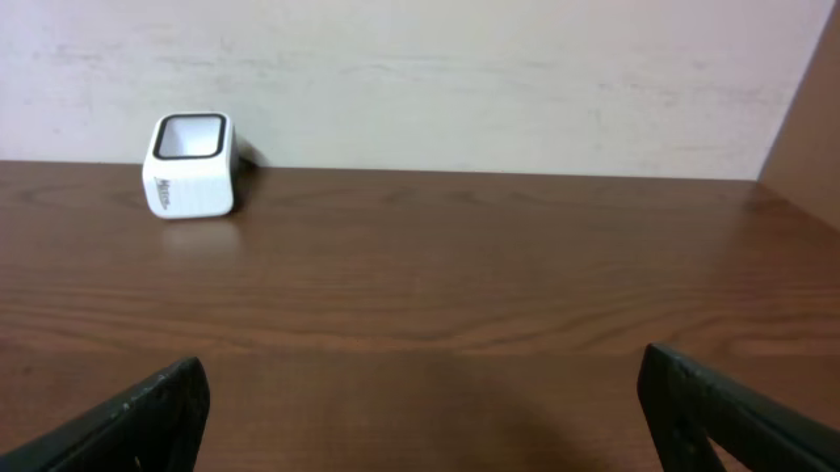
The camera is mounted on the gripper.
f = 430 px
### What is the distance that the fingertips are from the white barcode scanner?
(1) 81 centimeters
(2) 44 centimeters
(2) 44 centimeters

